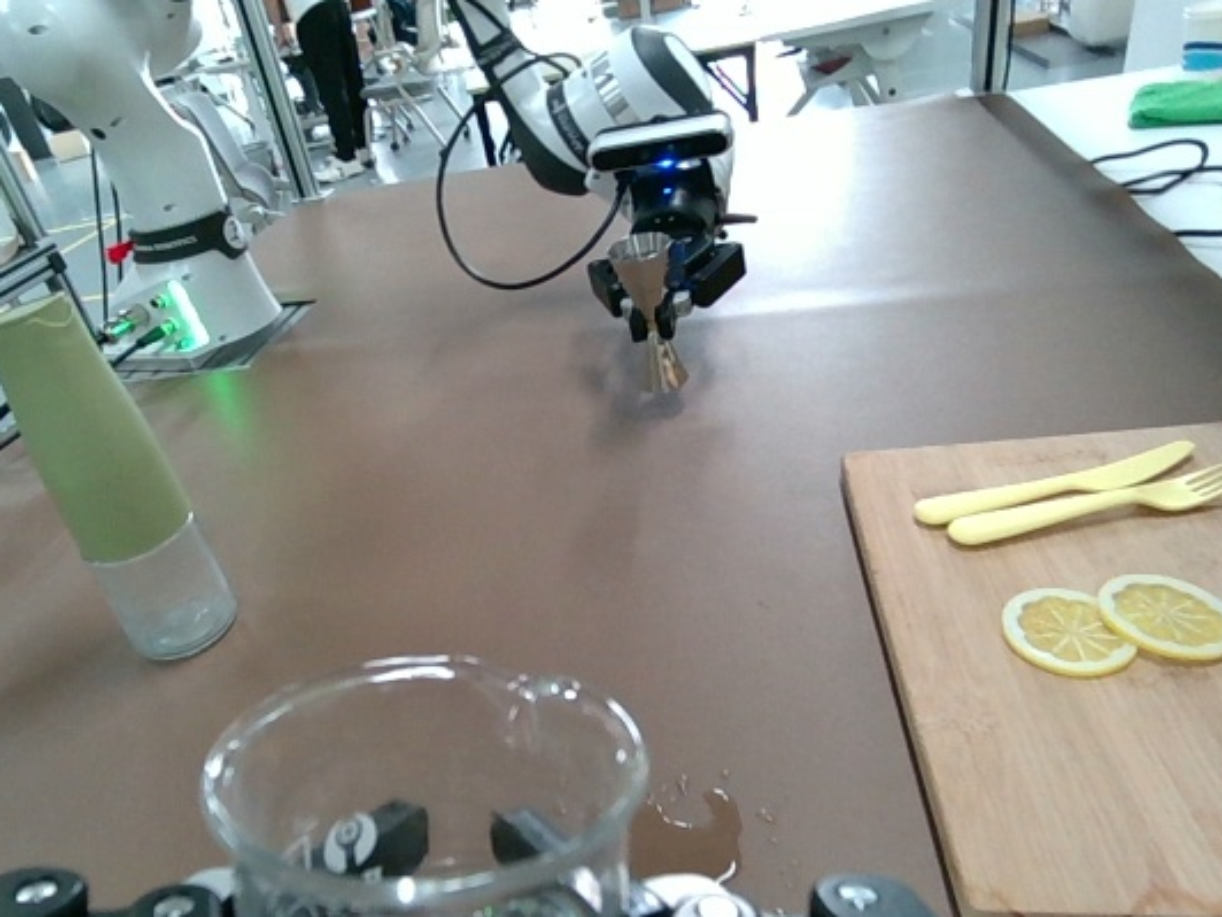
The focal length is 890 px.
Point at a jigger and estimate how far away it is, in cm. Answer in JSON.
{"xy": [642, 258], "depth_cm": 68.4}
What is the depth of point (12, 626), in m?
0.649
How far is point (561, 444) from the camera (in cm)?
71.6
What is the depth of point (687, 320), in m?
0.870
